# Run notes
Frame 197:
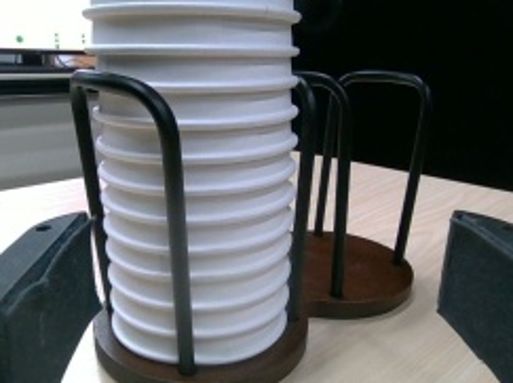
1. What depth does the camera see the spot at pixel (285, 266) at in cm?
It's about 20.4 cm away.
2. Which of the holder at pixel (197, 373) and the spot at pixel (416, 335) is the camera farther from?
That would be the spot at pixel (416, 335).
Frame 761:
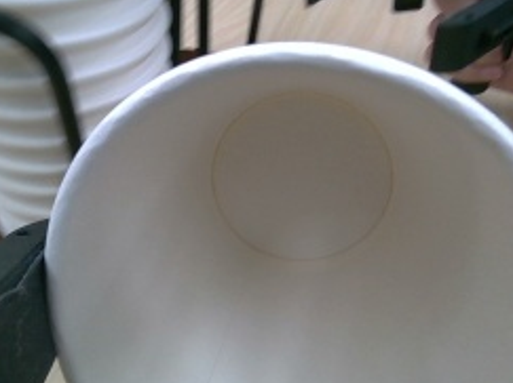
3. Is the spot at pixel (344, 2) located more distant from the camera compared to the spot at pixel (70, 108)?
yes
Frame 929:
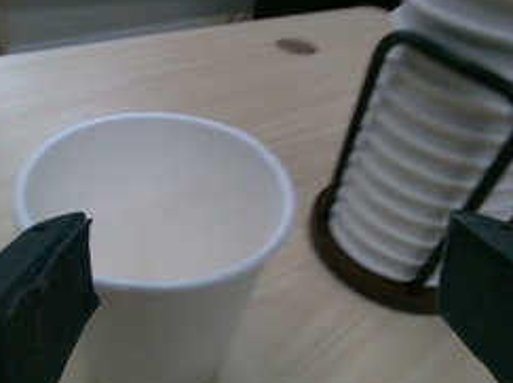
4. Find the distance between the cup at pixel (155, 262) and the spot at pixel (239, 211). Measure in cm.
4.3 cm or so.
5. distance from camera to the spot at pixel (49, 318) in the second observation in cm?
Maybe 7.5 cm.
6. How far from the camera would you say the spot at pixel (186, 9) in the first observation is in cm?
14.7 cm, roughly.
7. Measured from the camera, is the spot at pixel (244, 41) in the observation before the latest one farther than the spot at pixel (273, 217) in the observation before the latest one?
yes
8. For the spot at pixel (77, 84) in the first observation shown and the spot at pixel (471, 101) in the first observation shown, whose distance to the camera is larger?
Farther: the spot at pixel (471, 101) in the first observation shown
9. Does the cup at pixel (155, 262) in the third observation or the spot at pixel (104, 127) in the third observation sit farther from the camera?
The cup at pixel (155, 262) in the third observation lies farther out.
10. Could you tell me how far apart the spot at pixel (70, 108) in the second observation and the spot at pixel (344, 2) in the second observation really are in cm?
Approximately 37.9 cm.
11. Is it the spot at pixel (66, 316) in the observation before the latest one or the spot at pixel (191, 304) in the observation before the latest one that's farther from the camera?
The spot at pixel (191, 304) in the observation before the latest one is the more distant one.
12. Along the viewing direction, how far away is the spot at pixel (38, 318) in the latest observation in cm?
I'd say 6.9 cm.
